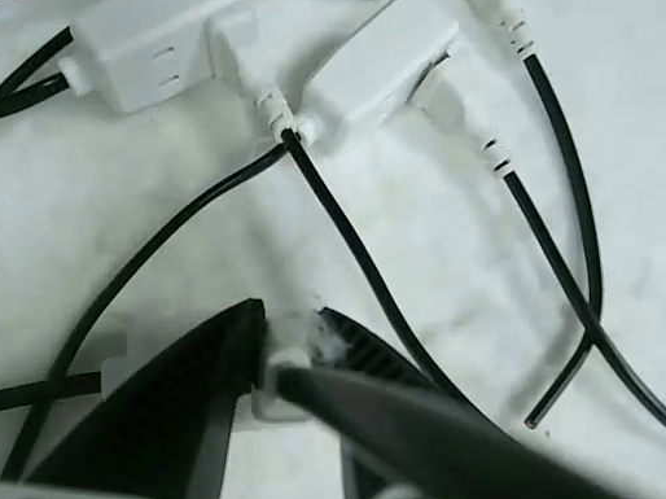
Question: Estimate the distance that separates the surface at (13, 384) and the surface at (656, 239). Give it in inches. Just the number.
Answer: 7.6

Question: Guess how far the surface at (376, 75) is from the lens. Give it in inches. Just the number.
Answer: 6.4

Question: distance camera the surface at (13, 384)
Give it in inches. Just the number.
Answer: 6.0

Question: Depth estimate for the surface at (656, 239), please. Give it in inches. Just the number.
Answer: 7.4

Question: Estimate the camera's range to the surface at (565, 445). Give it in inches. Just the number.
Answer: 6.5

